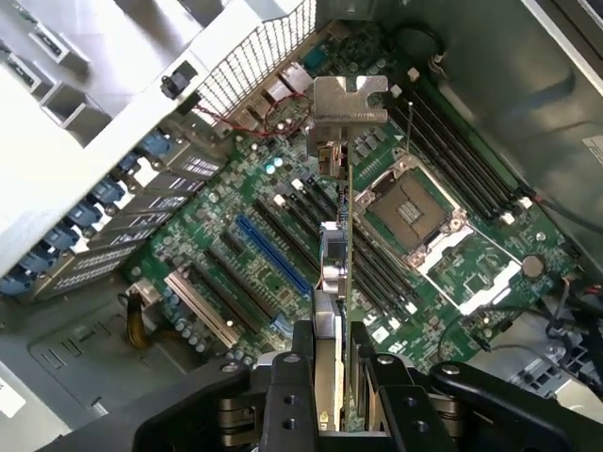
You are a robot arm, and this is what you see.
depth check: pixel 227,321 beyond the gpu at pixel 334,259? Yes
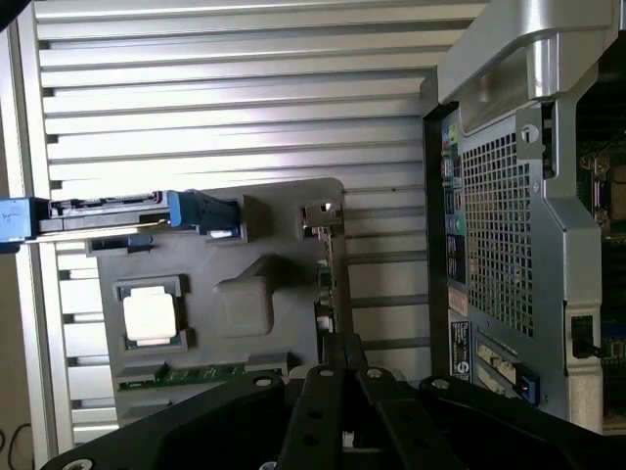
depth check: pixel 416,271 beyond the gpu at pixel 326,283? Yes
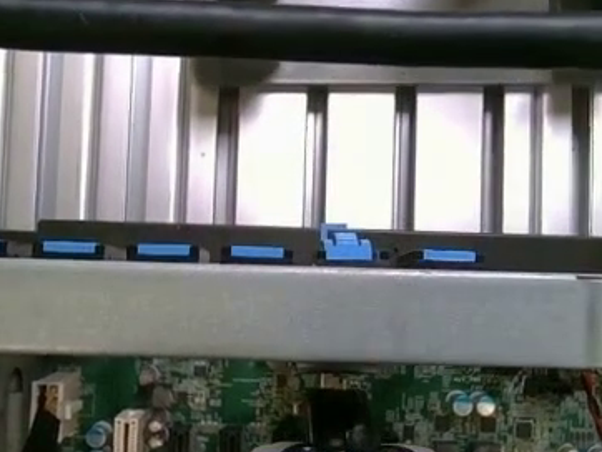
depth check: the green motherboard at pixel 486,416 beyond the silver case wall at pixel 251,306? Yes
